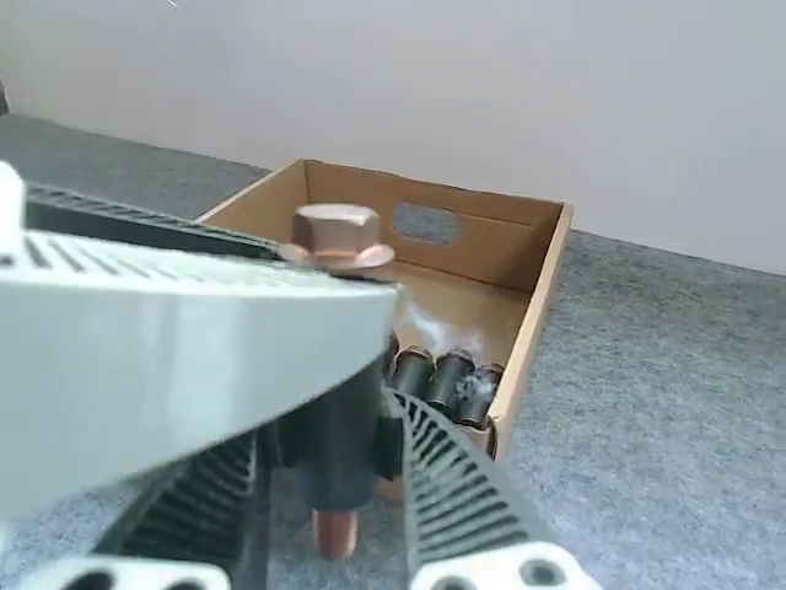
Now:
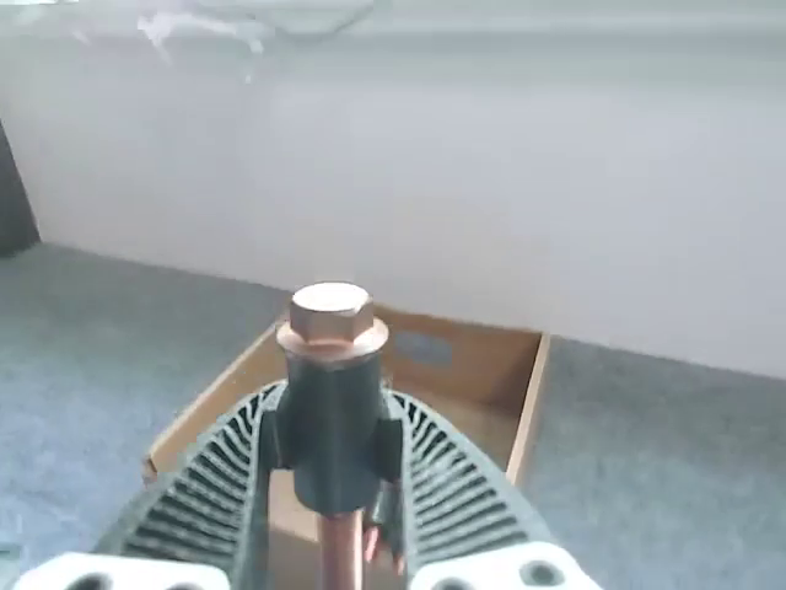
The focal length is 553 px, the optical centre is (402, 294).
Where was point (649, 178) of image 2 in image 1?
[697, 38]
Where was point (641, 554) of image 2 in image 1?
[659, 436]
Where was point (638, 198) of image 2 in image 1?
[681, 62]
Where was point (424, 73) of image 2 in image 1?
out of view
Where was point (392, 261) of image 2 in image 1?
[394, 139]
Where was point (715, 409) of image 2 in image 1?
[741, 303]
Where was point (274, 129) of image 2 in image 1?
out of view
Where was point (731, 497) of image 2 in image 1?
[758, 386]
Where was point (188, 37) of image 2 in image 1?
out of view
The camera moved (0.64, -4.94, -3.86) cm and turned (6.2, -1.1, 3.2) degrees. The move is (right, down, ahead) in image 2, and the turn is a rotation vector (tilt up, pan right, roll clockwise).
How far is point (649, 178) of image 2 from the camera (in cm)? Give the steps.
Same point in image 1: (697, 38)
Lens distortion: small
Corrected for the turn = (697, 38) rotated by (-6.2, 1.1, -3.2) degrees = (685, 90)
Shift in y = 90 - 178 = -88 px
Pixels from centre = 90 - 294 = -204 px
Depth = (focal length * move down - pixels from centre * move ahead) / shift = (553 * (-4.94) - (-204) * (-3.86)) / (-88) = (-2731.82 - 787.44) / (-88) = -3519.26 / (-88) = 40.0 cm
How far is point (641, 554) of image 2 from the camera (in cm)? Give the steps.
Same point in image 1: (659, 436)
Lens distortion: small
Corrected for the turn = (659, 436) rotated by (-6.2, 1.1, -3.2) degrees = (691, 488)
Shift in y = 488 - 554 = -66 px
Pixels from centre = 488 - 294 = 194 px
Depth = (focal length * move down - pixels from centre * move ahead) / shift = (553 * (-4.94) - 194 * (-3.86)) / (-66) = (-2731.82 - (-748.84)) / (-66) = -1982.98 / (-66) = 30.0 cm
